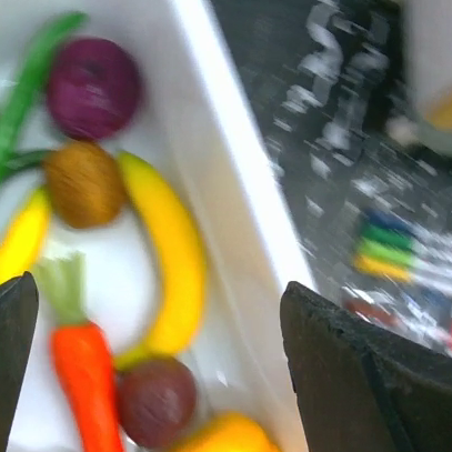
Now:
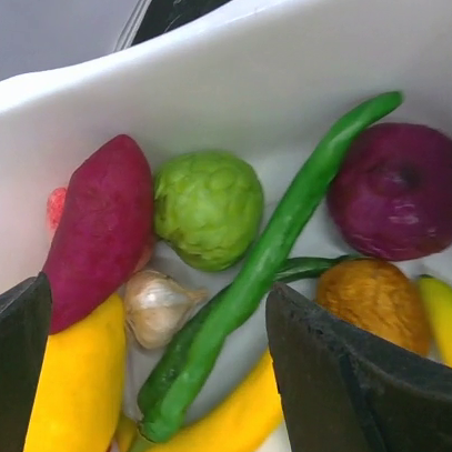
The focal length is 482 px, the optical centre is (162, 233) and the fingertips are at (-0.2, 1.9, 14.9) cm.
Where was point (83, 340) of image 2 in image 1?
out of view
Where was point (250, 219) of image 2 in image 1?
out of view
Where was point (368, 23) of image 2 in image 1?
out of view
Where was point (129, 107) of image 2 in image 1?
out of view
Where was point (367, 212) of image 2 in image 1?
[69, 101]
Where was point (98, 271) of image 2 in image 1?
out of view
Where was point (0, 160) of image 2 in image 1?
out of view
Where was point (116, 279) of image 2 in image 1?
out of view
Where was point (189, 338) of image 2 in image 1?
out of view
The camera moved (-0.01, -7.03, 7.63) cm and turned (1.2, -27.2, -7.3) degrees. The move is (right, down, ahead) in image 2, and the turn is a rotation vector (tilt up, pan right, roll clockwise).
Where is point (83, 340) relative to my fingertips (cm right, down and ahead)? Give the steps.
In image 1: out of view, so can't triangulate
Depth by eye ≈ 26.7 cm
Right of the camera = (x - centre x) × depth / focal length = (83 - 162) × 26.7 / 482 = -4.4 cm
Down from the camera = (y - centre y) × depth / focal length = (340 - 233) × 26.7 / 482 = 5.9 cm
From the fingertips = (right, down, depth) - fingertips = (-4.4, 5.9, 26.7) - (-0.2, 1.9, 14.9) = (-4.2, 4.0, 11.8) cm
Would the fingertips close on that exact spot? no
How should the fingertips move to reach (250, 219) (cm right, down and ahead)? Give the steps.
In image 1: out of view, so can't triangulate
Depth by eye ≈ 26.9 cm
Right of the camera = (x - centre x) × depth / focal length = (250 - 162) × 26.9 / 482 = 4.9 cm
Down from the camera = (y - centre y) × depth / focal length = (219 - 233) × 26.9 / 482 = -0.8 cm
From the fingertips = (right, down, depth) - fingertips = (4.9, -0.8, 26.9) - (-0.2, 1.9, 14.9) = (5.1, -2.7, 12.0) cm
Would the fingertips close on that exact spot? no
